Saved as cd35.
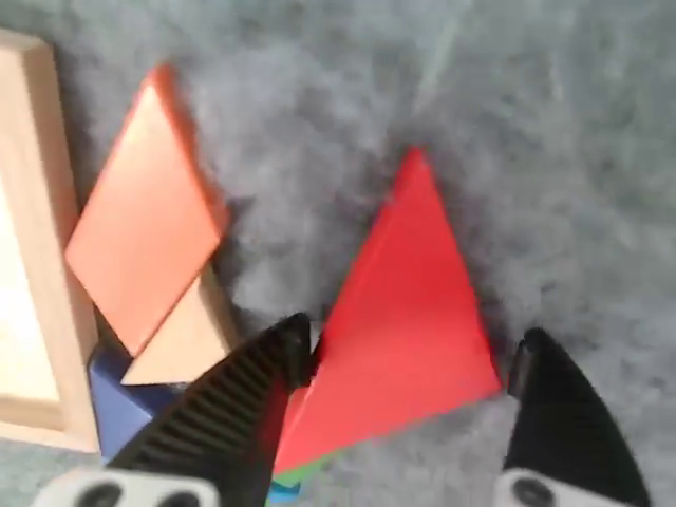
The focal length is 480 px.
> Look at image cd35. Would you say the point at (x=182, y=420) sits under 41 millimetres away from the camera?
nope
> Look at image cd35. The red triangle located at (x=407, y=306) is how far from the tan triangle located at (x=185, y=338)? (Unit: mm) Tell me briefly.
54 millimetres or so.
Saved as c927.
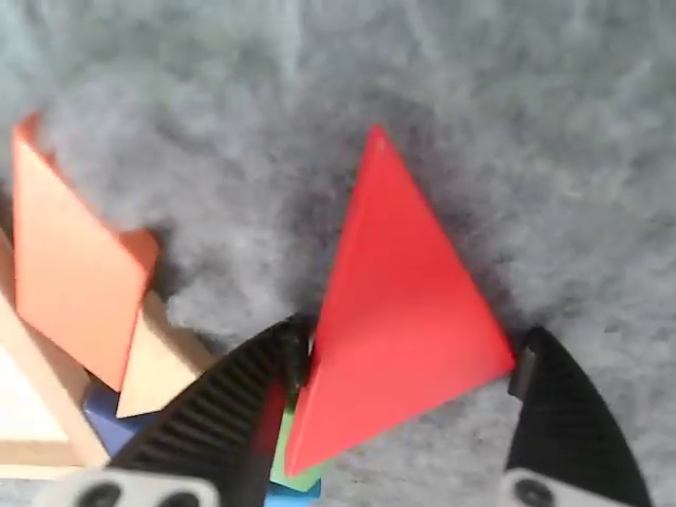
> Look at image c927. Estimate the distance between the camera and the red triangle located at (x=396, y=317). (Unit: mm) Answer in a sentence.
It's 103 millimetres away.
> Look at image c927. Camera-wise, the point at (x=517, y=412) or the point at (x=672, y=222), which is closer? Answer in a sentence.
I'd say the point at (x=672, y=222).
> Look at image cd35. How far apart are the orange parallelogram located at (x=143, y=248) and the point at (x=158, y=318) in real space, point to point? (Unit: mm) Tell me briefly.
approx 20 millimetres
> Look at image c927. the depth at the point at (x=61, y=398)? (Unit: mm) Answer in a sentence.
I'd say 129 millimetres.
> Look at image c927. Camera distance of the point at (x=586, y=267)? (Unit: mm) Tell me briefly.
98 millimetres from the camera.
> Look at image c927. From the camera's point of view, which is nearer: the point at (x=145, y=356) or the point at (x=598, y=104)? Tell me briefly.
The point at (x=598, y=104), I think.
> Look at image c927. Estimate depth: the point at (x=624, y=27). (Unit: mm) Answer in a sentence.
I'd estimate 70 millimetres.
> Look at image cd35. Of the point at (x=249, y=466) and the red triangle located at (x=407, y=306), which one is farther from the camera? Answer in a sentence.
It's the red triangle located at (x=407, y=306).
